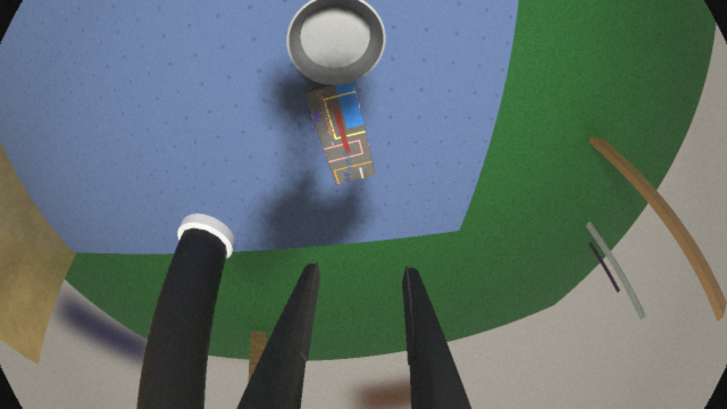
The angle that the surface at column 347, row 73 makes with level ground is 84 deg.
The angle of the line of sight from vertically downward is 44 deg.
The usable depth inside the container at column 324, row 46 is 0.039 m.
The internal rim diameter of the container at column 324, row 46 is 0.065 m.
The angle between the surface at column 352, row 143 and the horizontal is 0 deg.
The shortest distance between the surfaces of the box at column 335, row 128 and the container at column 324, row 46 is 0.007 m.
